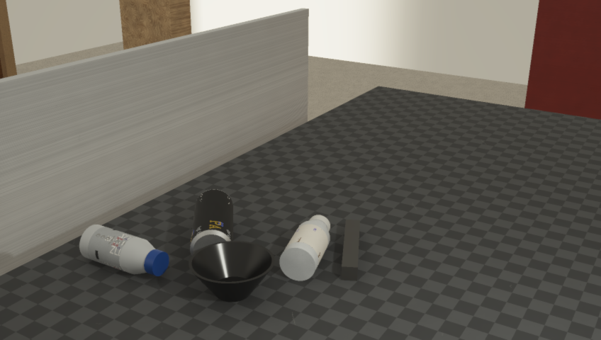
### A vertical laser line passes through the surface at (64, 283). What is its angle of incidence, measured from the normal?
0 degrees

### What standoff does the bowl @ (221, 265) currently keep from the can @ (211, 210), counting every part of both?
0.7 centimeters

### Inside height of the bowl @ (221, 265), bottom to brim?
3.4 centimeters

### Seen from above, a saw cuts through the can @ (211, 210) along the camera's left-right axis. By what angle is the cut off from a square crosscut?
6 degrees

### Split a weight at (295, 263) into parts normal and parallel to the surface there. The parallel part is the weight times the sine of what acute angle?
90 degrees

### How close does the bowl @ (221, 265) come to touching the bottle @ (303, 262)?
1.8 centimeters

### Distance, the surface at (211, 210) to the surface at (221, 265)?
9.5 centimeters

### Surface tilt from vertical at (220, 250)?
34 degrees

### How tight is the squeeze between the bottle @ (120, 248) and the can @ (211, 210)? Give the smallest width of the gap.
2.8 centimeters

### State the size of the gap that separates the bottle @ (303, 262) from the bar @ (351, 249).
1.8 centimeters

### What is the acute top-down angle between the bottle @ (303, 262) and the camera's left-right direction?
75 degrees

